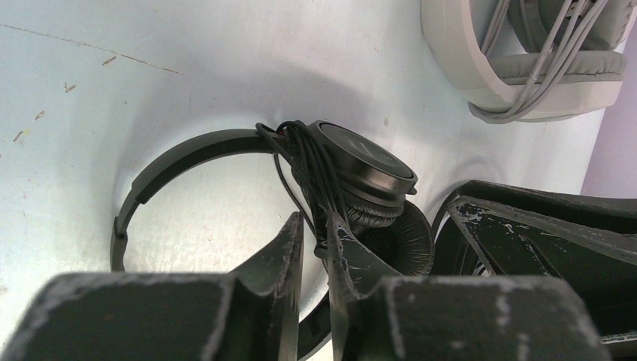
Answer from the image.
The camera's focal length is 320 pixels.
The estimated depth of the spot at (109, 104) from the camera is 0.142 metres.
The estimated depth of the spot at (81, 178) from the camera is 0.142 metres.
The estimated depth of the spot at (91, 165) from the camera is 0.143 metres.
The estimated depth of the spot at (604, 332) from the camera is 0.137 metres.
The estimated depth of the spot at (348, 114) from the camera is 0.224 metres.
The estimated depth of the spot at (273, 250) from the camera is 0.099 metres.
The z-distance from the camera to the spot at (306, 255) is 0.228 metres.
